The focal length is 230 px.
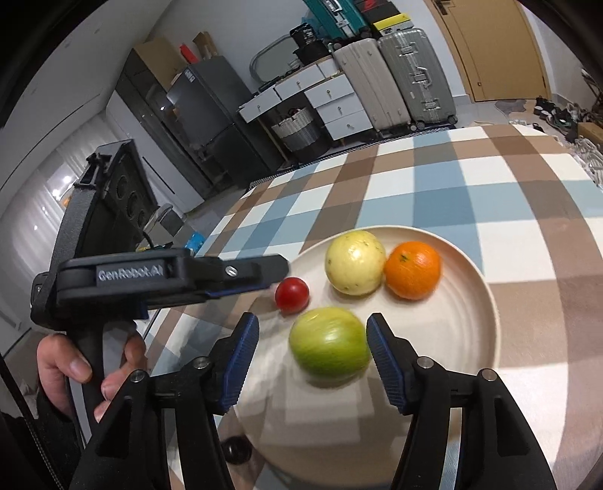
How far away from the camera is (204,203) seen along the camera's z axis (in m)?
3.15

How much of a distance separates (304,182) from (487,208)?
1.103 feet

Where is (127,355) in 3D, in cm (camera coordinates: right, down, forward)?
(-10.6, 5.4, 9.3)

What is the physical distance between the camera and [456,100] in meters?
1.39

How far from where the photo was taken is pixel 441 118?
1.26 m

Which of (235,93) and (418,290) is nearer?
(418,290)

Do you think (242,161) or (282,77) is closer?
(282,77)

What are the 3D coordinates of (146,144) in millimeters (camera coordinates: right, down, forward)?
(-2394, -1674, 2387)

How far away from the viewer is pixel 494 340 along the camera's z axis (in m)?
0.09

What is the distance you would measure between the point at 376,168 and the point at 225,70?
243.9 centimetres

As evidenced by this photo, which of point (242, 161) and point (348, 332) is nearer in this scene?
point (348, 332)

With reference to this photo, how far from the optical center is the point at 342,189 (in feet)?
1.14

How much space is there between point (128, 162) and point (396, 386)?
0.20 meters

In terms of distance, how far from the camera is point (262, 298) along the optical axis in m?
0.25

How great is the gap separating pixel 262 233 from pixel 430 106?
1645 mm

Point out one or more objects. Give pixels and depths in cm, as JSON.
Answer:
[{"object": "mandarin", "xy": [413, 269], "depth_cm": 14.9}, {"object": "plate", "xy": [479, 328], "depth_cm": 11.5}, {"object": "tomato", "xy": [292, 295], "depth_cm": 19.7}, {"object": "guava", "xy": [354, 262], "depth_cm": 16.7}, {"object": "green fruit", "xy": [330, 347], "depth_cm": 12.9}]

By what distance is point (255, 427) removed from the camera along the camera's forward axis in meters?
0.14

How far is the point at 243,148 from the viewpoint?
2077 millimetres
